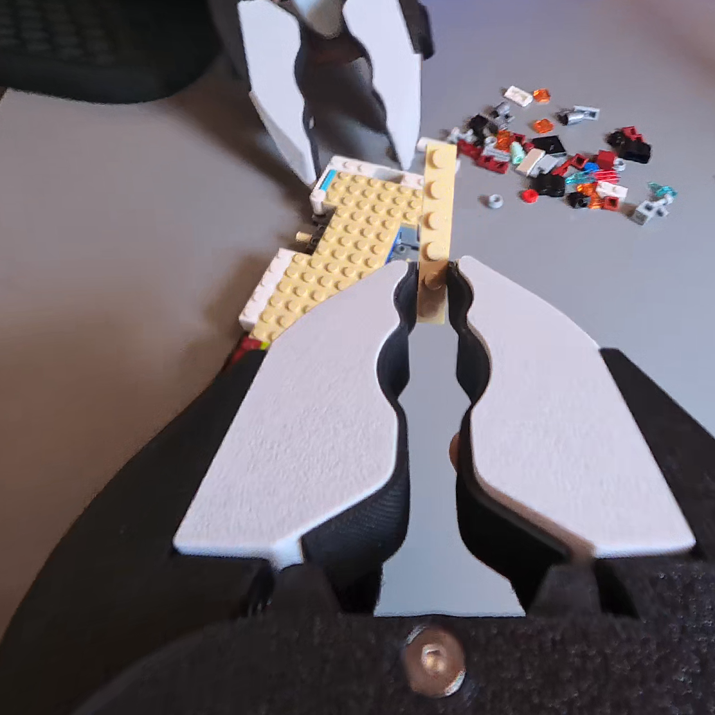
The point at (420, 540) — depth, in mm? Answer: Measured from the camera, the point at (420, 540) is 199 millimetres away.
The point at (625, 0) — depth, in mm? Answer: Measured from the camera, the point at (625, 0) is 354 millimetres away.
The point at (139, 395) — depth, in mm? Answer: Measured from the camera, the point at (139, 395) is 238 millimetres away.
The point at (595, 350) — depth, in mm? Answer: Measured from the camera, the point at (595, 350) is 90 millimetres away.
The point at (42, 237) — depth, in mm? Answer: Measured from the camera, the point at (42, 237) is 282 millimetres away.
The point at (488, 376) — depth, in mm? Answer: Measured from the camera, the point at (488, 376) is 88 millimetres away.
